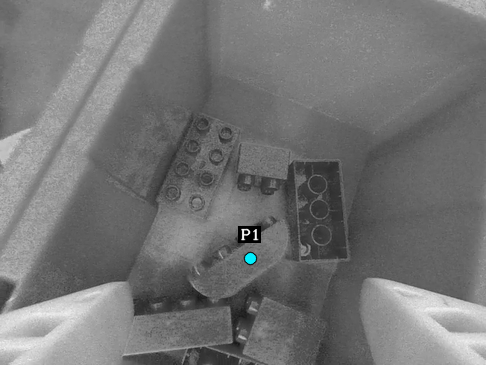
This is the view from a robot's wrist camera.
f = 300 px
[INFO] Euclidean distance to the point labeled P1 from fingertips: 68 mm
